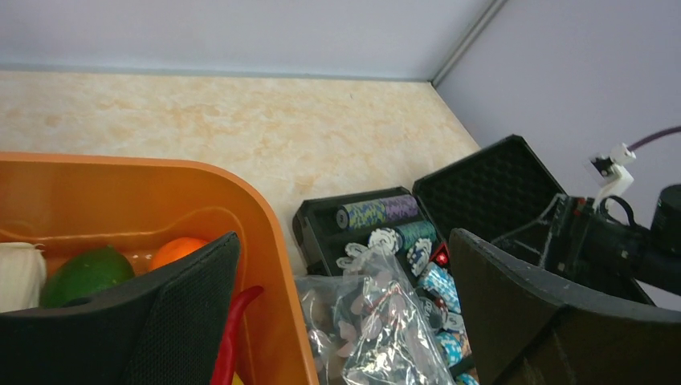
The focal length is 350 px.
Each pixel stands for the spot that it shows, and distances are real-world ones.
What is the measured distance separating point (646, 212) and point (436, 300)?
1.830 feet

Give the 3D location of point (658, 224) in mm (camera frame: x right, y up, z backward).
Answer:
(323, -33, -354)

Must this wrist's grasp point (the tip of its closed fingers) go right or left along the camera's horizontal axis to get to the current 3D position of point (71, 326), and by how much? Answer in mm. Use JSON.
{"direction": "left", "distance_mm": 45}

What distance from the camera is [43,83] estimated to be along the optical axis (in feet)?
1.508

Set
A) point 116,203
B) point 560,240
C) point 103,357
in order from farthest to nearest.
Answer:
point 560,240 > point 116,203 > point 103,357

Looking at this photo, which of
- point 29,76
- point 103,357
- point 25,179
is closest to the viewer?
point 103,357

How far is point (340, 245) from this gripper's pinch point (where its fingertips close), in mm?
324

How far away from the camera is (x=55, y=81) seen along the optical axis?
18.46 inches

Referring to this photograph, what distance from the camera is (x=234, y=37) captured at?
0.602m

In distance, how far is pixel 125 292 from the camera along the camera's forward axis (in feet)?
0.271

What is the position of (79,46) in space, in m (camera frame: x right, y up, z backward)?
(-0.384, 0.212, -0.494)

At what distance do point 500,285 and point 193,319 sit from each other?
0.295 ft

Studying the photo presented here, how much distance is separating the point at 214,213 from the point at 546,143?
80.1cm

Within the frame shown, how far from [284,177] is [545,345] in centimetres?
49.7

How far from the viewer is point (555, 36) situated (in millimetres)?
774

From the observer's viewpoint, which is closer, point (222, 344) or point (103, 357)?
point (103, 357)

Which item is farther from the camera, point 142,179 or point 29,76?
point 29,76

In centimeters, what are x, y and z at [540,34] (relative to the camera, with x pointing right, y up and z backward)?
(45.2, 36.8, -79.6)

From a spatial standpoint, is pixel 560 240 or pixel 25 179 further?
pixel 560 240

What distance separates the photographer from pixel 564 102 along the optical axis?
78.5 centimetres

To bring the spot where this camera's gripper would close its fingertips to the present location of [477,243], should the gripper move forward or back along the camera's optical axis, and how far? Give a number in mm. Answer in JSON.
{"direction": "back", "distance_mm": 24}

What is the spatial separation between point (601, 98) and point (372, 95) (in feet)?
1.605

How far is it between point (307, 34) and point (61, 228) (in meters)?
0.536

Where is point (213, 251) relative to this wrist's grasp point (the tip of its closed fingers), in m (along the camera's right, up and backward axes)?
(-0.045, -0.001, 0.031)

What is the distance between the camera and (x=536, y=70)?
0.819 metres

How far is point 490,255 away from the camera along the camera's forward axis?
0.111m

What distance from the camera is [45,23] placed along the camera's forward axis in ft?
1.486
